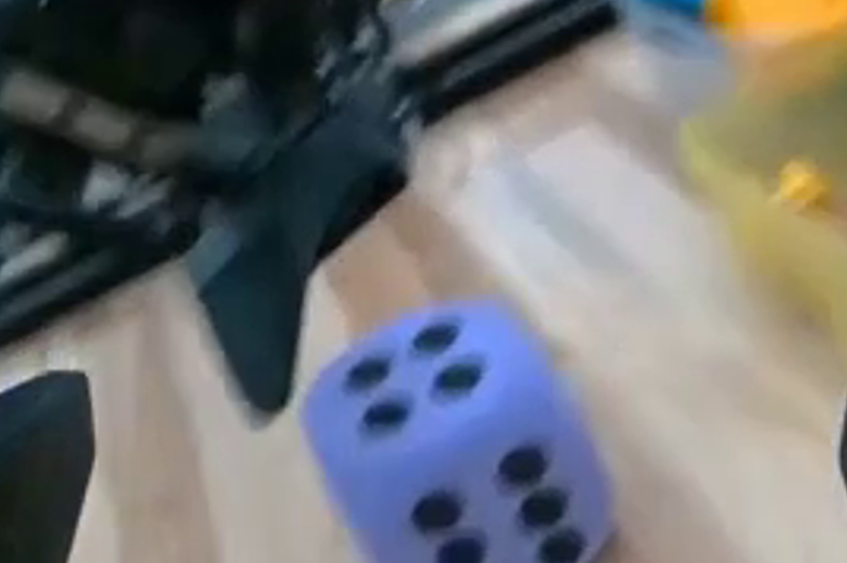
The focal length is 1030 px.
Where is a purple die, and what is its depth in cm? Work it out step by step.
Pixel: (450, 441)
Endpoints: (353, 527), (575, 405)
Size in the image = sqrt((575 - 353)^2 + (527 - 405)^2) = 253 px
True size: about 7.6 cm
Depth = focal length * true size / size in the image = 1030 * 7.6 / 253 = 30.9 cm
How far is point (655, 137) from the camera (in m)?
0.556
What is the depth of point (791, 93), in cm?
42.3
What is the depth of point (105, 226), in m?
0.674
